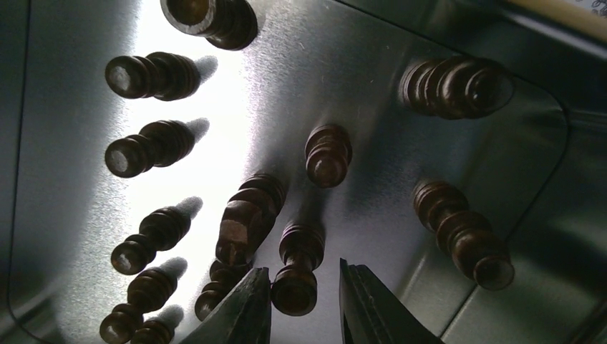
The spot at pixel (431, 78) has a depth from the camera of 0.075 m.
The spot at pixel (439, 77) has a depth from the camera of 0.072 m.
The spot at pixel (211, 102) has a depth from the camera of 0.106 m.
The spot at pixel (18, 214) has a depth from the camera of 0.125 m.
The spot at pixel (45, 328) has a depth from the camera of 0.143 m.
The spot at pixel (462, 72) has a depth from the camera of 0.062 m.
